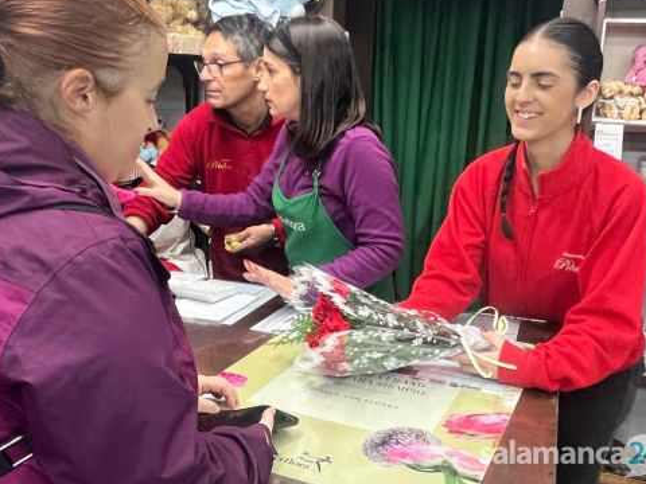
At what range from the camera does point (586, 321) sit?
1.37 m

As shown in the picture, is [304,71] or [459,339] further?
[304,71]

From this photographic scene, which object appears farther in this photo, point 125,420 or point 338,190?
point 338,190

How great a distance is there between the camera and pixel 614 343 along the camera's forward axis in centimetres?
135

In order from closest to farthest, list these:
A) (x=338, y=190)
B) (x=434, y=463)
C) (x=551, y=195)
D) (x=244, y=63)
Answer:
(x=434, y=463), (x=551, y=195), (x=338, y=190), (x=244, y=63)

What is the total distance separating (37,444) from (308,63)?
130cm

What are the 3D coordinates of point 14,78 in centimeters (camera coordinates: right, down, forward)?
(-37, -20, 84)

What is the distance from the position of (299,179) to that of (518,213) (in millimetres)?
607

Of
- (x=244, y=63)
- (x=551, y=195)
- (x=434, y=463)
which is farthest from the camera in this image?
(x=244, y=63)

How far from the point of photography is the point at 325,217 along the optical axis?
185cm

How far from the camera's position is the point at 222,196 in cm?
212

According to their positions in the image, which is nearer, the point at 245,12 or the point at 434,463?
the point at 434,463

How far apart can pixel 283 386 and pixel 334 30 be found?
99 cm

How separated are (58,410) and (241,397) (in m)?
0.54

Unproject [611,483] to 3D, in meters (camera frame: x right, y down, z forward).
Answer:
(1.08, 0.91, 2.65)

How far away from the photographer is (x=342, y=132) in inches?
71.7

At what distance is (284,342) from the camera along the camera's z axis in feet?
4.52

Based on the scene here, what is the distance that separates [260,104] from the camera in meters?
2.28

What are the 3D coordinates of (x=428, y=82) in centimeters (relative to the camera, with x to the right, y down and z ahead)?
(49, -74, 328)

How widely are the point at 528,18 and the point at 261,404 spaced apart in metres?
2.47

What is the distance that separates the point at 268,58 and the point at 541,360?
1071 millimetres

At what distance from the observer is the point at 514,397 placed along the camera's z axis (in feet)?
4.14

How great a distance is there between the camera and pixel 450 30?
3193 mm
